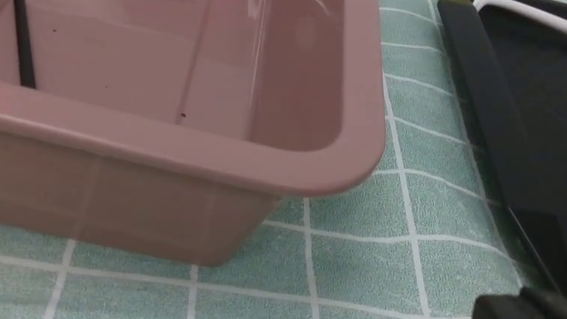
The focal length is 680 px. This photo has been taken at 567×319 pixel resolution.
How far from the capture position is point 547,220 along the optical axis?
0.998 feet

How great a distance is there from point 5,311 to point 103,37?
168 millimetres

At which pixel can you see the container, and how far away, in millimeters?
(146,137), 180 millimeters

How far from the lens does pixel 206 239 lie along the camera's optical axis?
0.240 m

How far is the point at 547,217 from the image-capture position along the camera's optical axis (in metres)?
0.304

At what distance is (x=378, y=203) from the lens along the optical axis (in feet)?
1.036

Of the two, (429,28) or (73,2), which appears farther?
(429,28)

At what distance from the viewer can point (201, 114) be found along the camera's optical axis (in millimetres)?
329

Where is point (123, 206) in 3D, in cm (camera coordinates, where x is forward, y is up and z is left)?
(22.4, -1.6, 5.3)

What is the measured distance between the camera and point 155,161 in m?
0.178

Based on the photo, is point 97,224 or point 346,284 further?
point 346,284

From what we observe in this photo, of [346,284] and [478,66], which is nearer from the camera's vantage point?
[346,284]

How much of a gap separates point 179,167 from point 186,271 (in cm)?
8.9

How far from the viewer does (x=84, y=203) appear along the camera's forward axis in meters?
0.225

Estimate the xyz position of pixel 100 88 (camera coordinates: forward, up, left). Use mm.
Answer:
(321, 34, 87)

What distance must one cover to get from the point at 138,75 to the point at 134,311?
0.138 metres

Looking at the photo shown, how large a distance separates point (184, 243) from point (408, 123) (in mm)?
167

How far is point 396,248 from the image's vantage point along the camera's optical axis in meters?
0.298
